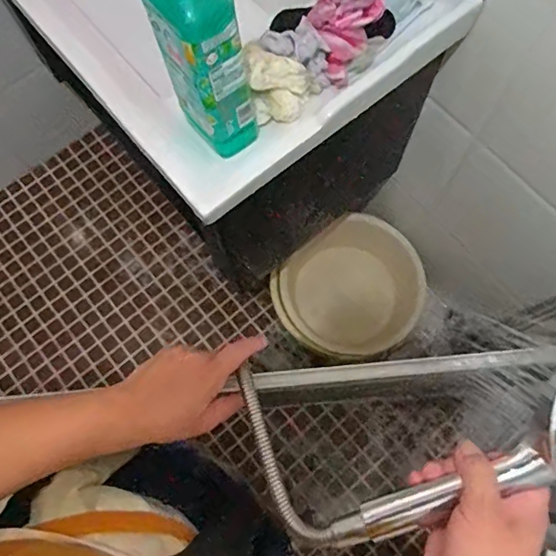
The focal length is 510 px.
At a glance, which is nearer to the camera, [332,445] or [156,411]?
[156,411]

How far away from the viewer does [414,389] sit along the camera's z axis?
743 mm

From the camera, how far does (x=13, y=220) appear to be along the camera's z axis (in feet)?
4.94

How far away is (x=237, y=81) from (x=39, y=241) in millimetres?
1145

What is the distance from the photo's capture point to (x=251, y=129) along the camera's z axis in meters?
0.61

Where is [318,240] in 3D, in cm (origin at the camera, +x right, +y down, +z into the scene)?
(10.9, -10.1, 137.1)

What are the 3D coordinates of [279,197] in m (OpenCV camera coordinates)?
(0.005, -0.224, 1.413)

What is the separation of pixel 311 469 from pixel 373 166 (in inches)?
32.48

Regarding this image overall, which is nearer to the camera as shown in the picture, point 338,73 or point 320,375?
point 320,375

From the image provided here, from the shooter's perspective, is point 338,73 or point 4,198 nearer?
point 338,73

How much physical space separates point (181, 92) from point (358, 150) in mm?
837

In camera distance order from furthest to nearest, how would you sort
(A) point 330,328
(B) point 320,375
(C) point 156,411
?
(A) point 330,328 → (B) point 320,375 → (C) point 156,411

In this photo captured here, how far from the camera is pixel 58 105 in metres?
1.49

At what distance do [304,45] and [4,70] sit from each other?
43.07 inches

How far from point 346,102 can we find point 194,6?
0.755ft

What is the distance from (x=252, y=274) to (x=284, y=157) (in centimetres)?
81.5

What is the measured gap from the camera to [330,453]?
76.1 cm

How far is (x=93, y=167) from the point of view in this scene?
61.44 inches

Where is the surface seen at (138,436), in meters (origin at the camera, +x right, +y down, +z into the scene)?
(-0.116, 0.132, 0.434)

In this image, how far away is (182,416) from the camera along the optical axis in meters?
0.45

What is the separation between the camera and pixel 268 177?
2.074ft

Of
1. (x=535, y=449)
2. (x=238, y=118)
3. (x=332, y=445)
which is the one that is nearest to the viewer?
(x=535, y=449)

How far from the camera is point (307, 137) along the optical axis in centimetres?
62.3
